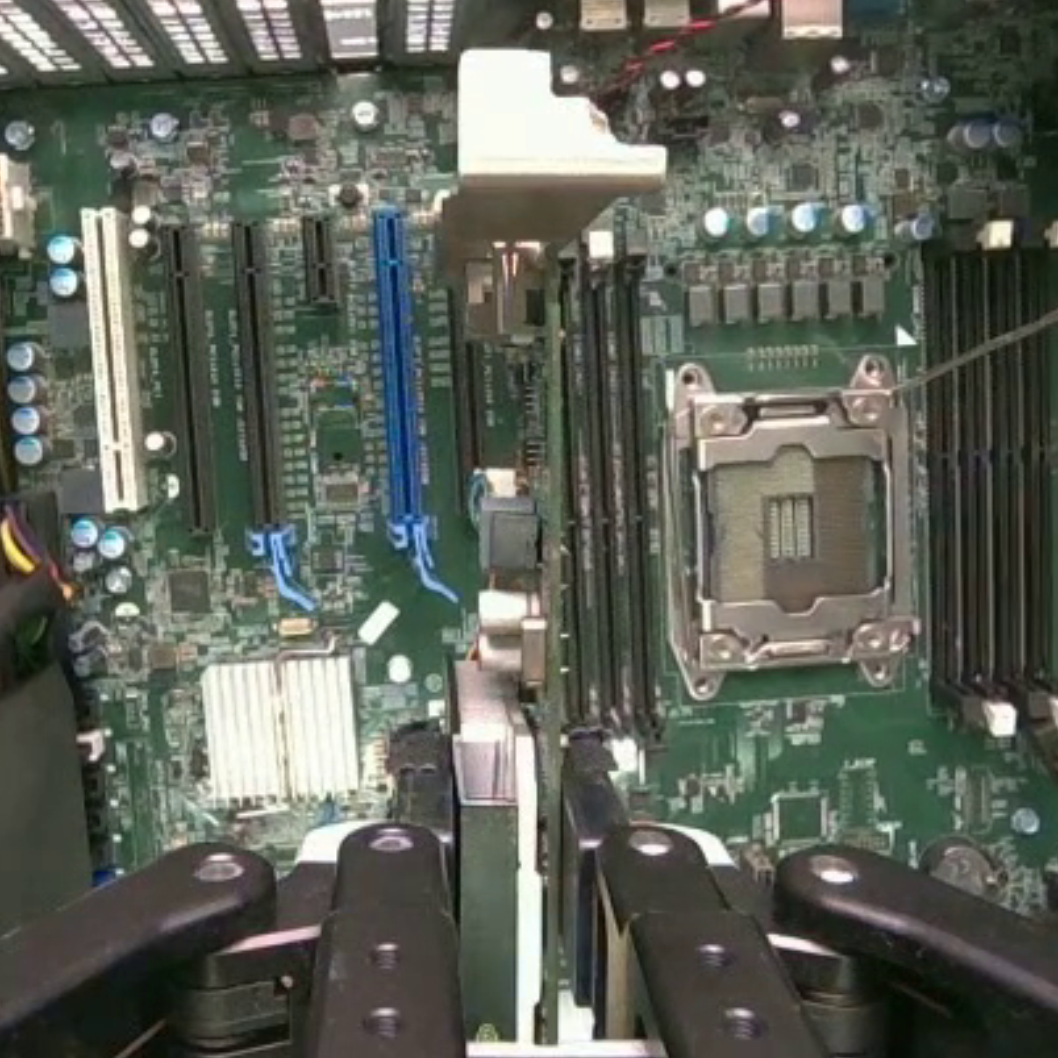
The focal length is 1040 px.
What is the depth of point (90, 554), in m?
0.304
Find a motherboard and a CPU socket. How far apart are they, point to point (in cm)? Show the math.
Motherboard: pixel (293, 438), depth ≈ 30.8 cm
CPU socket: pixel (785, 482), depth ≈ 31.2 cm
Offset in the image plane ≈ 14.8 cm
Depth offset = 31.2 − 30.8 = 0.4 cm
Straight-line distance = √(offset in the image plane² + depth offset²) = √(14.8² + 0.4²) = 14.8 cm
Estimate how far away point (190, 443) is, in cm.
30.4
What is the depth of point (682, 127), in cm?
29.8
